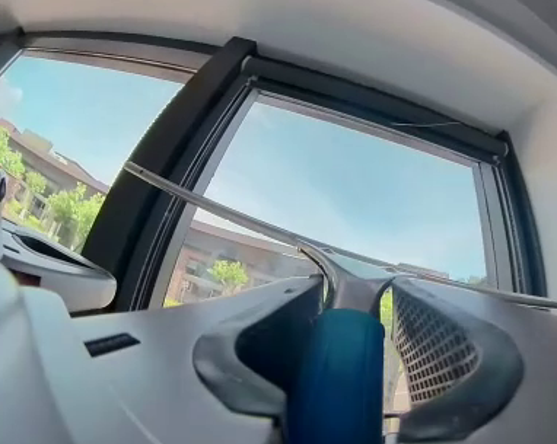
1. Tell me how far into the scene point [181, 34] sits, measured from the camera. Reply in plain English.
0.525 m.
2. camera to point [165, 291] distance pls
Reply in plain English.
Roughly 0.428 m from the viewpoint.
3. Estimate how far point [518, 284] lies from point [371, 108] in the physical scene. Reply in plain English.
The distance is about 0.582 m.
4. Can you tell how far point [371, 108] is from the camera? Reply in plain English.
Estimated at 0.451 m.
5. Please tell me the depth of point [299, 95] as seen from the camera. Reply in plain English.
Roughly 0.467 m from the viewpoint.
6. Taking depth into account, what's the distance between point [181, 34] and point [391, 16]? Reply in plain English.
My estimate is 0.587 m.
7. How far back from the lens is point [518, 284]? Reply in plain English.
The camera is 0.331 m from point [518, 284].
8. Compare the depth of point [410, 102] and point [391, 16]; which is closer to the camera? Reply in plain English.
Point [391, 16], by the look of it.
